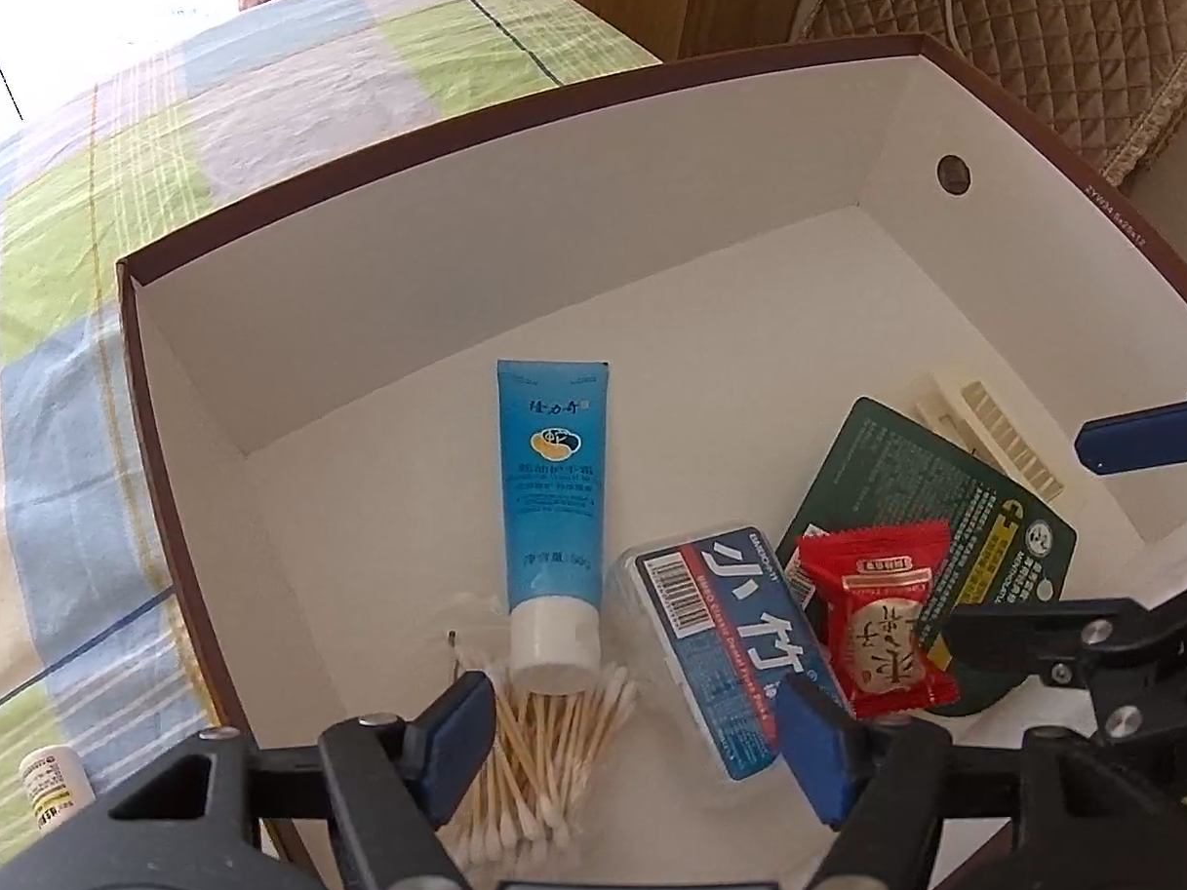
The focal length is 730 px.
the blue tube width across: 0.033 metres.
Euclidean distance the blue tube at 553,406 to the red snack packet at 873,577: 0.138 metres.
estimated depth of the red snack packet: 0.228 metres.
